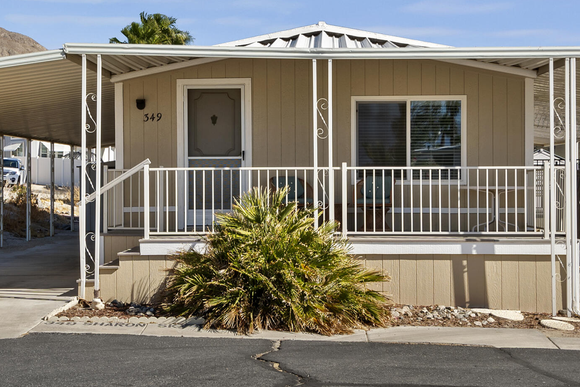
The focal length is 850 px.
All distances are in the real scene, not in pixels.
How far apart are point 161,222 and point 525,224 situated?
4.73 m

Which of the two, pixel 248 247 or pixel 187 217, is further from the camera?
pixel 187 217

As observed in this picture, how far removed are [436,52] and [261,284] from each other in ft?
11.4

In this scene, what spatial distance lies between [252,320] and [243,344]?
2.40 feet

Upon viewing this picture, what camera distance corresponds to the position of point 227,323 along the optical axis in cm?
869

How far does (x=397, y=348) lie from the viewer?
26.3ft

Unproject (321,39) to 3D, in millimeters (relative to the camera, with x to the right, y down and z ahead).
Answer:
(432, -2140, 11773)

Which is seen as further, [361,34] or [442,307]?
[361,34]

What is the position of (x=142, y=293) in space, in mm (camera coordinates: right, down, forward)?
(-1737, 1175, 9978)

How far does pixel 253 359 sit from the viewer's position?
726 centimetres

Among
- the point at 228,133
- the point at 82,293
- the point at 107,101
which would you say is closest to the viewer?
the point at 82,293

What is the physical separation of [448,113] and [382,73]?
1.06 meters

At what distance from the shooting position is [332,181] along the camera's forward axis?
978 cm

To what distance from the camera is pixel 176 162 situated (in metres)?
11.6

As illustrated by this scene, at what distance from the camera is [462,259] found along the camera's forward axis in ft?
33.3

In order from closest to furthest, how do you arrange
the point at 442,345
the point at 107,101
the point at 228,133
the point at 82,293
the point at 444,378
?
the point at 444,378 → the point at 442,345 → the point at 82,293 → the point at 228,133 → the point at 107,101

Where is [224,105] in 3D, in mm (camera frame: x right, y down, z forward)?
(-923, -1232, 11785)

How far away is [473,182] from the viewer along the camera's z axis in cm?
1164

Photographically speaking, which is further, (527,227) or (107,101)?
(107,101)

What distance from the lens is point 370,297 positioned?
366 inches

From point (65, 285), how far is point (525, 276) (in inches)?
243

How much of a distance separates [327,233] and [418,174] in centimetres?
283

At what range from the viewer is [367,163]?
11.7 m
